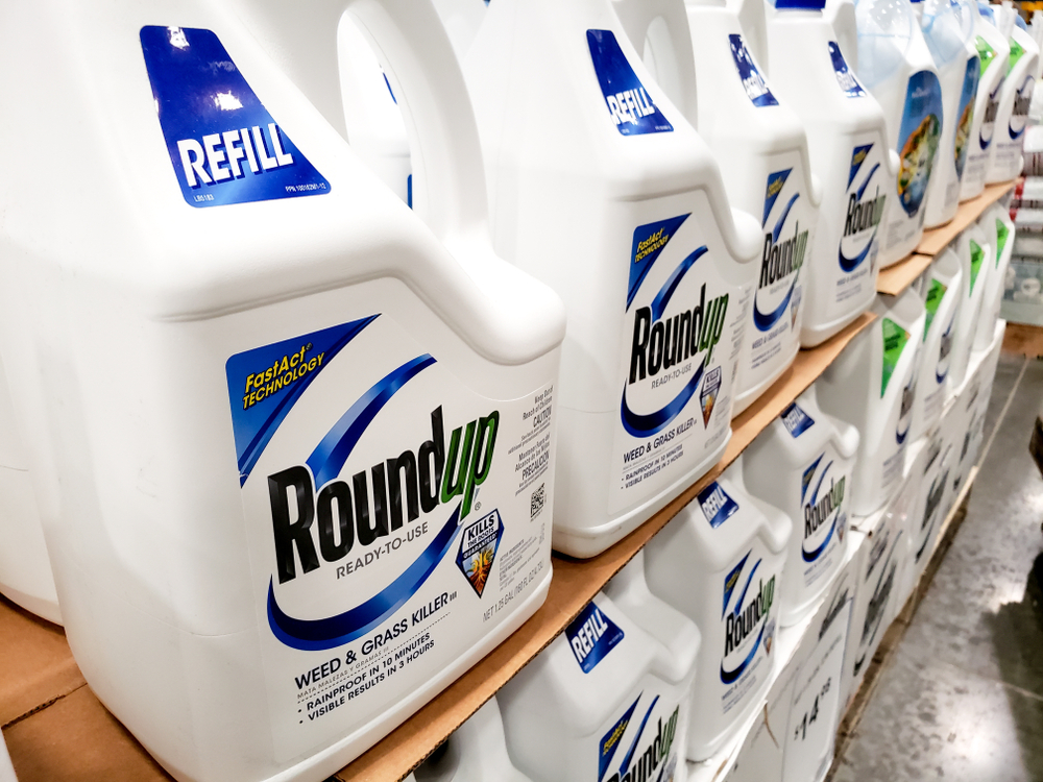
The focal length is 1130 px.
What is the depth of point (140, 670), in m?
0.479
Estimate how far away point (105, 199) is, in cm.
40.0
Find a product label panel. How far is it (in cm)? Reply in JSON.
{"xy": [380, 518], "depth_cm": 48.5}
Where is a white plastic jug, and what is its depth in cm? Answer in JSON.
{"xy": [724, 599], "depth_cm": 88.0}
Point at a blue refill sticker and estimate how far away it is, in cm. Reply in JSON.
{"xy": [220, 124], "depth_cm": 41.4}
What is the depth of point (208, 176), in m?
0.408
